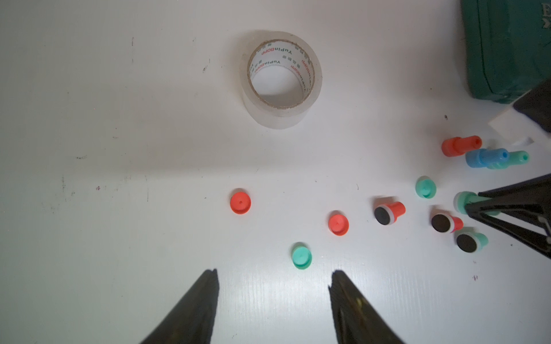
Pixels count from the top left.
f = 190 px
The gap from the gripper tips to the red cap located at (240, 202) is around 15.9 cm.
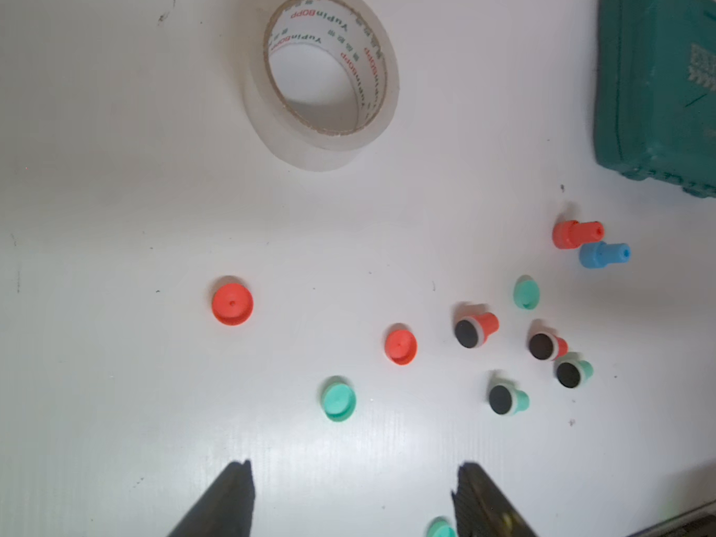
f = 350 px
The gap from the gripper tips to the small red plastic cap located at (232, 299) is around 16.8 cm.
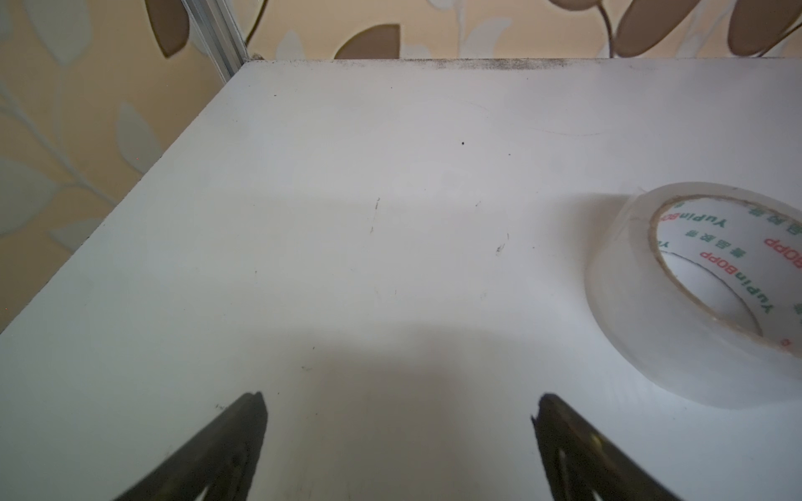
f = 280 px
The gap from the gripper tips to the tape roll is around 19.9 cm.
